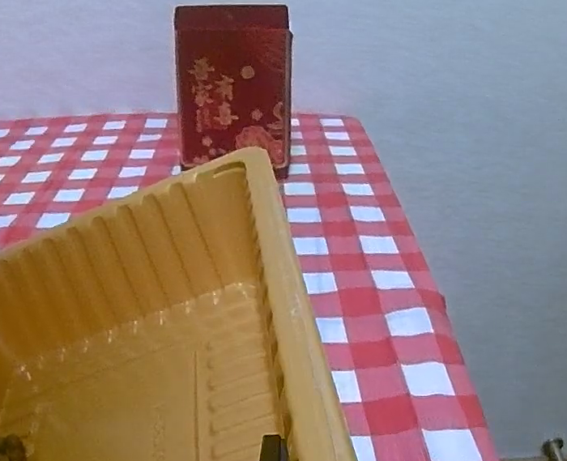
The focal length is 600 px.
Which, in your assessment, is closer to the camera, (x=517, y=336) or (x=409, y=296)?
(x=409, y=296)

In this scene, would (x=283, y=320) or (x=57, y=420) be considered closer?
(x=283, y=320)

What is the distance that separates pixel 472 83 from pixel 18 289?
26.21 inches

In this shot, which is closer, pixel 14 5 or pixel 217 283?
pixel 217 283

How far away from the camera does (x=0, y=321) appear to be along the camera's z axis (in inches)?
11.36

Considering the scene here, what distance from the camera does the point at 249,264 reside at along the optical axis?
294 mm

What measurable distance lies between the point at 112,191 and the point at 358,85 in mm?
373

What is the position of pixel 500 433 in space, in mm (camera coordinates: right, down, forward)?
(418, 380, 1063)

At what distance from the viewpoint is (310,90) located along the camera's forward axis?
0.783 metres

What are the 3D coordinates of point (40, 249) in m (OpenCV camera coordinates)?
(-0.121, 0.007, 0.286)

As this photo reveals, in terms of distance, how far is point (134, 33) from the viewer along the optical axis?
746mm

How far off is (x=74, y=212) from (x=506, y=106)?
583 millimetres

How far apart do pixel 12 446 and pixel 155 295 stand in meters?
0.103

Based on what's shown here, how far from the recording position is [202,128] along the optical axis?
56.5 cm

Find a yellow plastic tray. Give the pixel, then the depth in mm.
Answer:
(172,283), 295 mm

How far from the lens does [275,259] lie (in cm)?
18.2

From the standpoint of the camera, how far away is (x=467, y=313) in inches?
36.93

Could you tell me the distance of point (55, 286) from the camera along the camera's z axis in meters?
0.291
